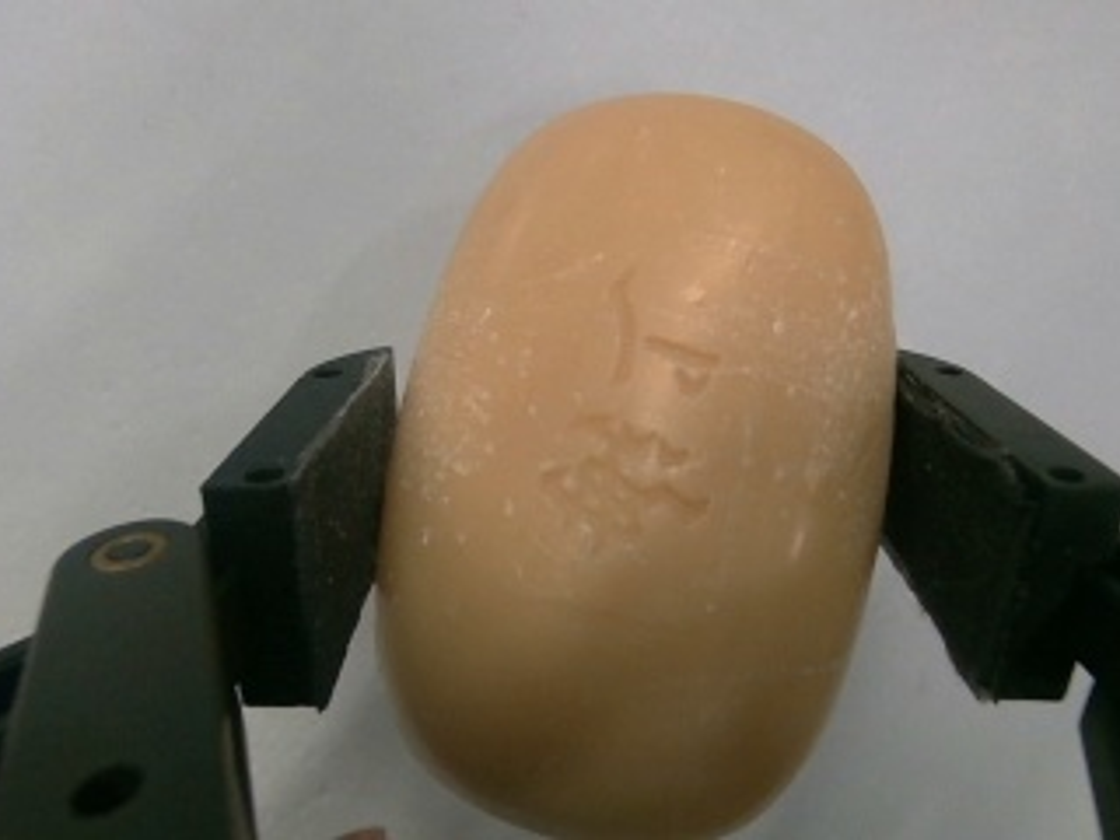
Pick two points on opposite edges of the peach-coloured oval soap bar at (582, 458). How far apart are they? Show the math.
True size ≈ 5.5 cm
Opposite edges: (401, 428), (881, 508)
Size in the image = √((881 − 401)² + (508 − 428)²) = 487 px
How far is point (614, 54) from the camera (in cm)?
14.3
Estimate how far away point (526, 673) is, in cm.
7.6
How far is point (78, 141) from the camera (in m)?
0.138
